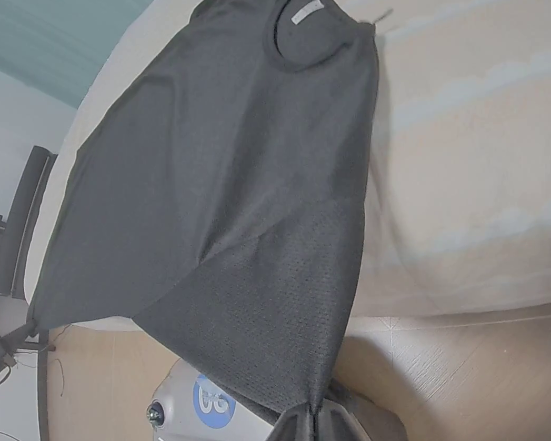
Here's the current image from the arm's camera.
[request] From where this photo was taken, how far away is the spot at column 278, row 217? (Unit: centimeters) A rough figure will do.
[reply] ~15 cm
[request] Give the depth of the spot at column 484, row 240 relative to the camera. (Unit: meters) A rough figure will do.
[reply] ~0.11 m
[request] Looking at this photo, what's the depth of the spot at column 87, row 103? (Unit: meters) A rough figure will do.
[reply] ~0.93 m
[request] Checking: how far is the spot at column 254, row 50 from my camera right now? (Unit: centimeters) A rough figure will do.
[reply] ~24 cm
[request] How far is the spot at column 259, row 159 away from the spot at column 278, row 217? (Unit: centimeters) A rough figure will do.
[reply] ~5 cm
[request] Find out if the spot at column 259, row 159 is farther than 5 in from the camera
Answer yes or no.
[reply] Yes
